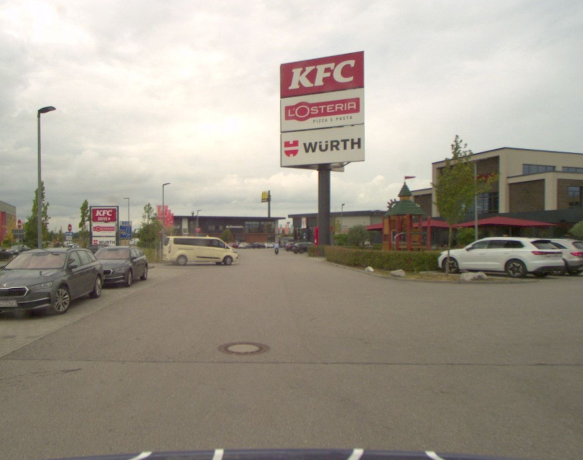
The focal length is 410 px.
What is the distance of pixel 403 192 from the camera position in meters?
27.2

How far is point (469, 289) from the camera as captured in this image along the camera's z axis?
15283 millimetres

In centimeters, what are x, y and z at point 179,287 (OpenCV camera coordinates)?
(-426, 214, 1470)

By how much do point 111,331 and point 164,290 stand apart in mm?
6442

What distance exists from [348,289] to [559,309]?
5.65 meters

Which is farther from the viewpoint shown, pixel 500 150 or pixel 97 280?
pixel 500 150

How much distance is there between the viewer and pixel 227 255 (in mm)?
28561

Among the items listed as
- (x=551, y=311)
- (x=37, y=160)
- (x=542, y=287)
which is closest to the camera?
(x=551, y=311)

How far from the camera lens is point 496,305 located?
37.6 ft

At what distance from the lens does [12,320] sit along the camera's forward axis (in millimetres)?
8158

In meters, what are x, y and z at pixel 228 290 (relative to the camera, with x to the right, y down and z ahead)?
(-2.30, 2.10, 14.07)

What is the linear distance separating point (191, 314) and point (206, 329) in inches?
74.7

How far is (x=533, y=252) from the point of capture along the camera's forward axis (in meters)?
18.3

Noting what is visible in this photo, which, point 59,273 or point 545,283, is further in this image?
point 545,283

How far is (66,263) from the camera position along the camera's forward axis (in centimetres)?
911

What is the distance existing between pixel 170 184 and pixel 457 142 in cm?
1958

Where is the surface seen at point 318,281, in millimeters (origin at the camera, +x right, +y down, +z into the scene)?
(916, 2136, 17278)

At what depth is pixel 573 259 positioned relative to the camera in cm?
1990

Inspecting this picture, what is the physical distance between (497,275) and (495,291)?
683 centimetres

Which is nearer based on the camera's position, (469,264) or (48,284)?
(48,284)

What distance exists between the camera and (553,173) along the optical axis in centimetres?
3596

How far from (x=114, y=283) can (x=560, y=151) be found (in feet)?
137

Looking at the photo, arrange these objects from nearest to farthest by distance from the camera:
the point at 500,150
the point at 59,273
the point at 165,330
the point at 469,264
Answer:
the point at 165,330 < the point at 59,273 < the point at 469,264 < the point at 500,150
